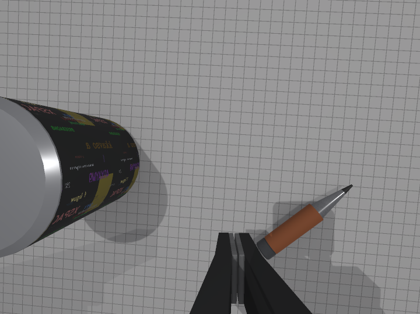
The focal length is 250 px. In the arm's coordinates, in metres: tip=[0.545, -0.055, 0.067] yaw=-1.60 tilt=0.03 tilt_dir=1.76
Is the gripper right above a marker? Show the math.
Marker: pixel (298, 224)
Where the gripper would land: (229, 210)
Offset right in the picture ≈ 0.053 m
Offset up in the picture ≈ -0.005 m
Picture right, in the arm's axes = (cos(yaw), sin(yaw)) = (cos(-1.60), sin(-1.60)) = (-0.029, -1.000)
Picture up, in the arm's axes = (-sin(yaw), cos(yaw)) = (1.000, -0.029)
Move = offset right × picture right + offset up × picture up = 0.053 × (-0.029, -1.000) + (-0.005) × (1.000, -0.029) = (-0.007, -0.053) m
New position = tip + move = (0.545, -0.055) + (-0.007, -0.053) = (0.538, -0.108) m
Length of the move = √((-0.007)² + (-0.053)²) = 0.053 m
Lined up (within 0.02 m)? 0.053 ≥ 0.02, so no
